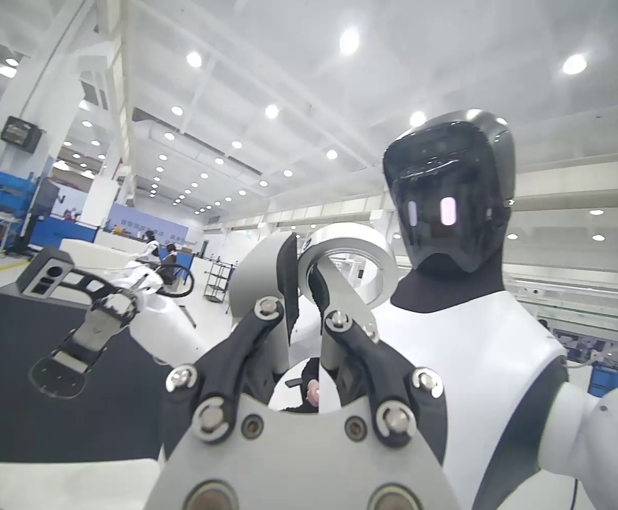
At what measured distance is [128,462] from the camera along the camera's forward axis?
0.505 metres

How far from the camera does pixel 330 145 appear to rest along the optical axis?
5576 mm

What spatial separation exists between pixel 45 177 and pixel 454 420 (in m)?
6.959

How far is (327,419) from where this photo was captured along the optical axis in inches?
2.40

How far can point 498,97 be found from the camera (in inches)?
139.61

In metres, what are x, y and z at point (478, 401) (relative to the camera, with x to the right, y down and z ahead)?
(0.164, 0.141, 0.226)

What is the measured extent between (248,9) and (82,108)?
5085mm

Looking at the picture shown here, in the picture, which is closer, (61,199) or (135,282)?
(135,282)

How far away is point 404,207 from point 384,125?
16.497 ft

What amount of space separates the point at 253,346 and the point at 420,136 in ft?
1.107

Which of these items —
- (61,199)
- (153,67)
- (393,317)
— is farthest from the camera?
(61,199)

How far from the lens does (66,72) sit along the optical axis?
159.84 inches

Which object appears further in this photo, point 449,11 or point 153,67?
point 153,67

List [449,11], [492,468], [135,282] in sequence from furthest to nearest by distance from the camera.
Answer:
[449,11], [135,282], [492,468]

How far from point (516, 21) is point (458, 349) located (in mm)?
4435

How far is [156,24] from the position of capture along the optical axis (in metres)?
3.913

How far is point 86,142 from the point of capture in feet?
19.932

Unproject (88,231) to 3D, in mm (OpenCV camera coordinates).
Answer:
(-5124, -555, 5330)

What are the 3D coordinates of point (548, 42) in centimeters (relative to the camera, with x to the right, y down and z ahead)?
(303.5, -268.8, 271.7)

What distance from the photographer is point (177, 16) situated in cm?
360.6

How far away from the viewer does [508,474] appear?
0.215 m

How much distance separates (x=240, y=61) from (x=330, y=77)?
1603 millimetres
